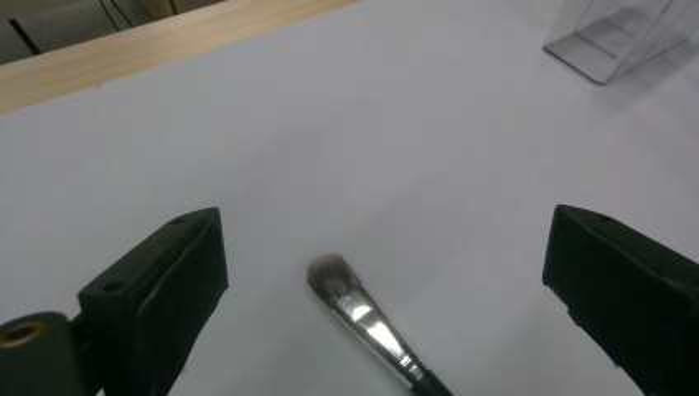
Does the silver ferrule have a width larger than 3 cm?
No

Toward the silver ferrule at pixel (355,309), how far does the makeup brush at pixel (333,281) need to go in each camera direction: left/right, up/down, forward/back?
1.0 cm right; 1.3 cm down; 0.2 cm back

